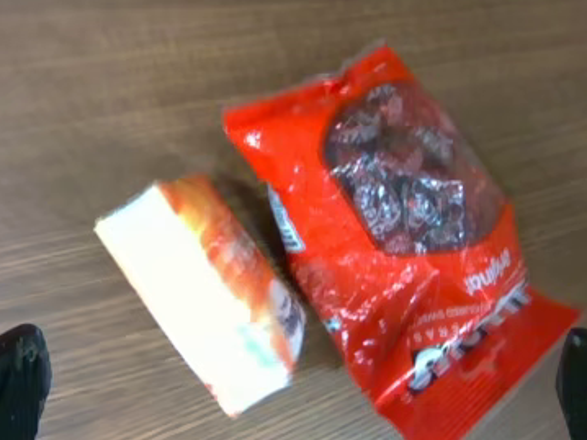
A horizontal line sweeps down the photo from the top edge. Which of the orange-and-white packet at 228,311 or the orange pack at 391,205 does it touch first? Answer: the orange pack
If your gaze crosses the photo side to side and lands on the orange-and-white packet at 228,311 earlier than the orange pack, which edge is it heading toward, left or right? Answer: right
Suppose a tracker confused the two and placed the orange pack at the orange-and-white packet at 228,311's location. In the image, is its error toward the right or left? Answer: left
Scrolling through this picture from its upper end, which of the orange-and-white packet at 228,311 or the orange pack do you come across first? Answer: the orange pack
